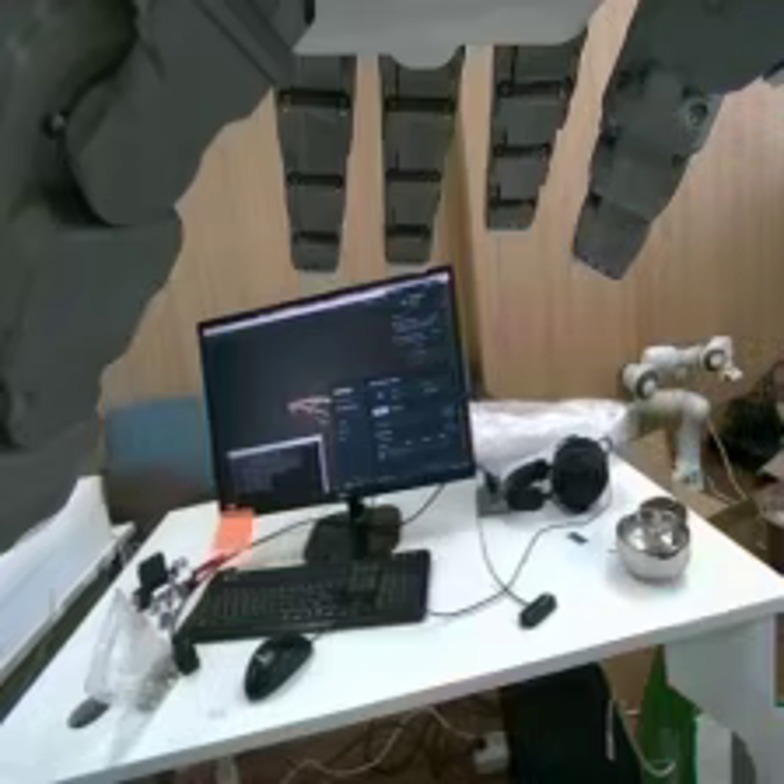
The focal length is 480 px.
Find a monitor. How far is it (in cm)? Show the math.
Position in the image: (351, 397)
Edges: (211, 437), (468, 403)
Span in the image = √((468 - 211)² + (437 - 403)²) = 259 px
Actual span ≈ 53.9 cm
Depth = focal length × actual span / span in the image = 480 × 53.9 / 259 = 99.9 cm
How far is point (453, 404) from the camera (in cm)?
96.5
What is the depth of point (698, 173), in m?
2.597
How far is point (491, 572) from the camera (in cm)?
83.9
